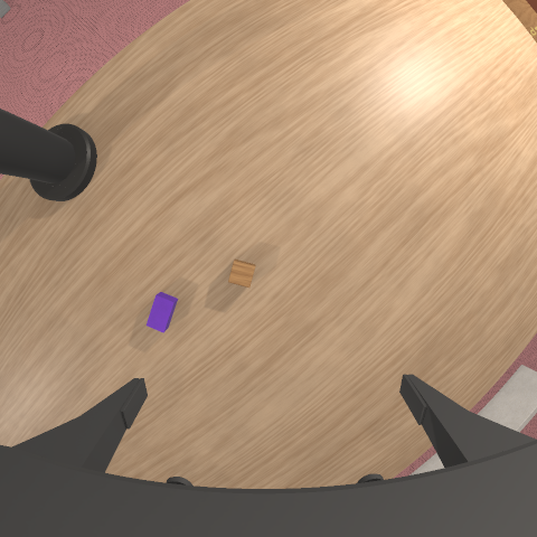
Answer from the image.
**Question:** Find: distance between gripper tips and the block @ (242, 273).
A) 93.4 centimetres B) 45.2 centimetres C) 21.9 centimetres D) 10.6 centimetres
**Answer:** C

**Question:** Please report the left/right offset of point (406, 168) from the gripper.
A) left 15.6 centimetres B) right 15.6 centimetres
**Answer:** B

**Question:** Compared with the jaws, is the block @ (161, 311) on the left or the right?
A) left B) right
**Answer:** A

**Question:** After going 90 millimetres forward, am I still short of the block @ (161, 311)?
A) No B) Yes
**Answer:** B

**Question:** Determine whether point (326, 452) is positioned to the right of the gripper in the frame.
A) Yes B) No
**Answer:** A

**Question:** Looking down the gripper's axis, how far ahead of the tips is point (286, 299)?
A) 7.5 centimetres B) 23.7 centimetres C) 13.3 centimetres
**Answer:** B

